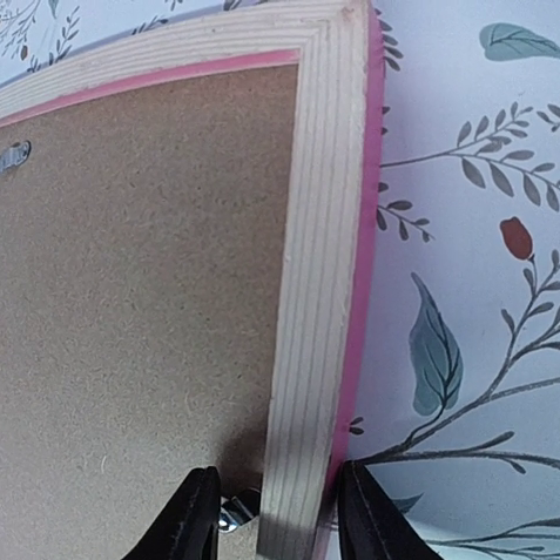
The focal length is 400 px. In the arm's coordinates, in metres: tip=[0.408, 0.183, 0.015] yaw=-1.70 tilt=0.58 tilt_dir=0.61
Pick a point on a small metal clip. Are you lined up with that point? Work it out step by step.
Small metal clip: at (15, 155)
Going straight down, the gripper lands at: (277, 483)
Offset right in the image ≈ -0.111 m
Offset up in the image ≈ 0.105 m
Image right, in the arm's axes = (cos(yaw), sin(yaw)) = (cos(-1.70), sin(-1.70)) = (-0.129, -0.992)
Image up, in the arm's axes = (-sin(yaw), cos(yaw)) = (0.992, -0.129)
Move = offset right × image right + offset up × image up = -0.111 × (-0.129, -0.992) + 0.105 × (0.992, -0.129) = (0.118, 0.097) m
Goal = tip + move = (0.408, 0.183) + (0.118, 0.097) = (0.526, 0.280) m
Distance to move = √(0.118² + 0.097²) = 0.153 m
Lined up (within 0.02 m)? 0.153 ≥ 0.02, so no
